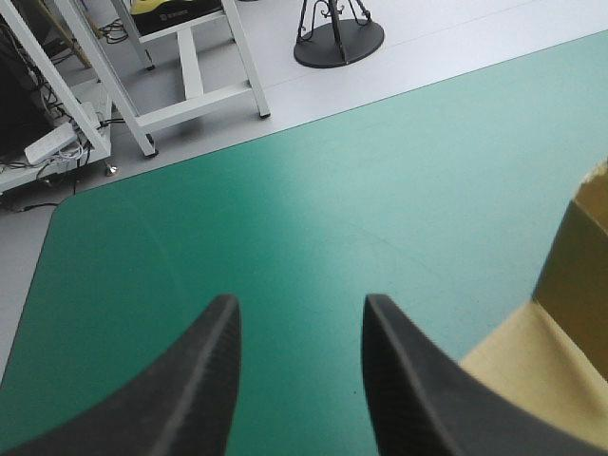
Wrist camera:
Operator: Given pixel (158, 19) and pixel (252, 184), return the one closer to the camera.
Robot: pixel (252, 184)
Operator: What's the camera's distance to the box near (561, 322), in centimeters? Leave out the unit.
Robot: 36.0
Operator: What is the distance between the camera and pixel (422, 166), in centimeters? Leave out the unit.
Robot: 54.6
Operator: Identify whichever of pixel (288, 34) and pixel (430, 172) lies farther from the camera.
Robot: pixel (288, 34)
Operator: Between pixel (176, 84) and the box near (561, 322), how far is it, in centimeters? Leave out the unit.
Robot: 268.9
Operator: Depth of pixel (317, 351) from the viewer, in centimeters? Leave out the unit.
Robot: 40.9
